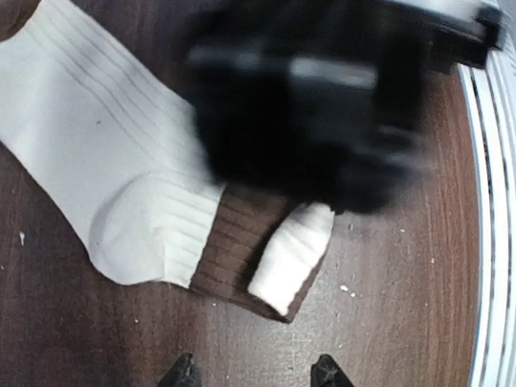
Query: Would the fingertips stop short of the cream sock at <81, 146> with the gripper advancing 0.045 m? Reply YES or NO.
Result: YES
Query: From the camera's perspective, does the hand sit right or left of the metal rail at <503, 251>?
Result: left
Query: Tell me the move, in the camera's own directions (left/right, up/down, forward/back), that brings the metal rail at <503, 251> to where the cream sock at <81, 146> is. (Unit: m)
Result: left 0.283, up 0.066, back 0.071
